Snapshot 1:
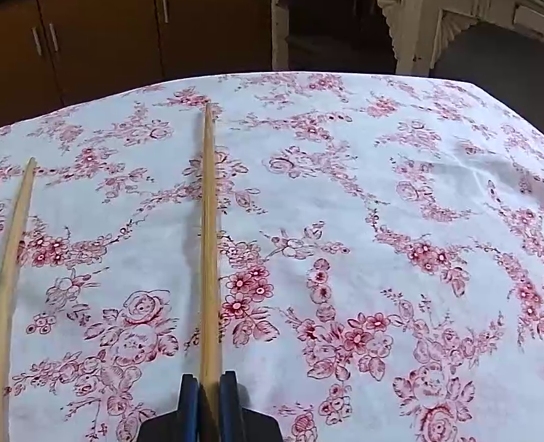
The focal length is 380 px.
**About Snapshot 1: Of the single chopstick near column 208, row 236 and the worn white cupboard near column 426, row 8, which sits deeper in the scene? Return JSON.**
{"result": "worn white cupboard"}

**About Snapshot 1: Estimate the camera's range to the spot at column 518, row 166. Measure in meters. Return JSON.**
{"result_m": 0.264}

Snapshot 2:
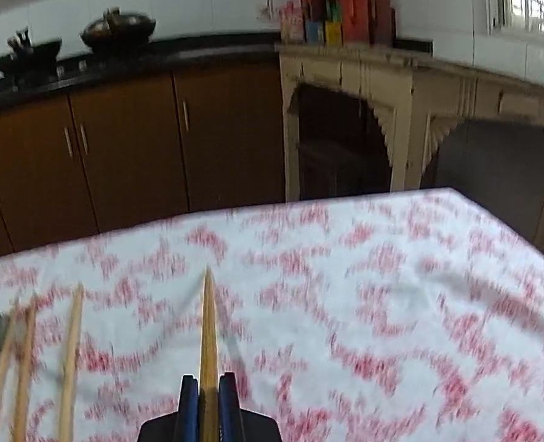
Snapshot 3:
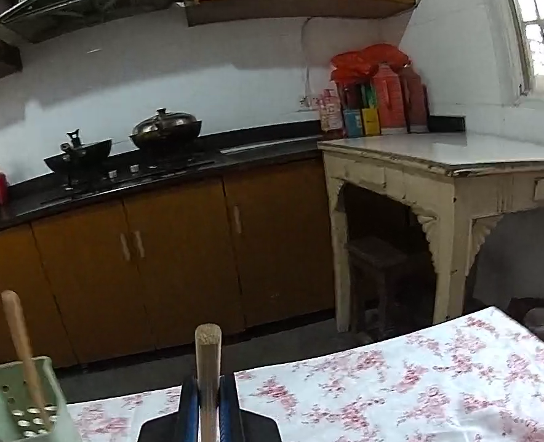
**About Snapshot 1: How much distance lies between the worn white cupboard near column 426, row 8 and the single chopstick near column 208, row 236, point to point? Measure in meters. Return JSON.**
{"result_m": 0.675}

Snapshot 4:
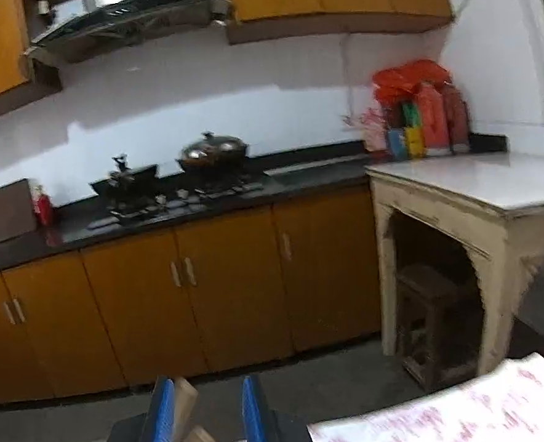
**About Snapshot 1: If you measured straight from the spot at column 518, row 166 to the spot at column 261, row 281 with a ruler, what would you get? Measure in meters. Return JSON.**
{"result_m": 0.246}

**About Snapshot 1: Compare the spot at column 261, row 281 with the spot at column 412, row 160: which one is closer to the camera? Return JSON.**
{"result": "spot at column 261, row 281"}

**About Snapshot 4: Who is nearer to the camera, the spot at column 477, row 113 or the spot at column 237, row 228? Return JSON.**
{"result": "spot at column 237, row 228"}

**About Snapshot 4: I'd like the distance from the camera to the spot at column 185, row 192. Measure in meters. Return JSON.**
{"result_m": 1.559}

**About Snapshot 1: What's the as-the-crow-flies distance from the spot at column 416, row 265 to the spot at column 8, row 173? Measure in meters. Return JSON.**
{"result_m": 0.263}

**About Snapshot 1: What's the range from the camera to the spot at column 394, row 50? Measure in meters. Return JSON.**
{"result_m": 0.706}

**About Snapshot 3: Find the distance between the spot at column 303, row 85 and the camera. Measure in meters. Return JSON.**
{"result_m": 1.979}

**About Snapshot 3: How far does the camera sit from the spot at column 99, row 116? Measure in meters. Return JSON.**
{"result_m": 1.730}

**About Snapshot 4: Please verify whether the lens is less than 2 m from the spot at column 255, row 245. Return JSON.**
{"result": true}

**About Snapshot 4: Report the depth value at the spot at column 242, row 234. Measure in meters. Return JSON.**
{"result_m": 1.428}

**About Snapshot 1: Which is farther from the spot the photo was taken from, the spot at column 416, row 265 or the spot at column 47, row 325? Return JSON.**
{"result": "spot at column 416, row 265"}

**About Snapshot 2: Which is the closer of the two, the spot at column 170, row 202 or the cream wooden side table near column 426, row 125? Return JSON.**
{"result": "cream wooden side table near column 426, row 125"}

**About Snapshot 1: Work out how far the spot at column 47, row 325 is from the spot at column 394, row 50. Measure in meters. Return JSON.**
{"result_m": 0.783}

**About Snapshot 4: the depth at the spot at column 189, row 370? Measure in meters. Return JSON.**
{"result_m": 1.513}

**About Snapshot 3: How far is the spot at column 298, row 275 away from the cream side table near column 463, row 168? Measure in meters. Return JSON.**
{"result_m": 0.991}

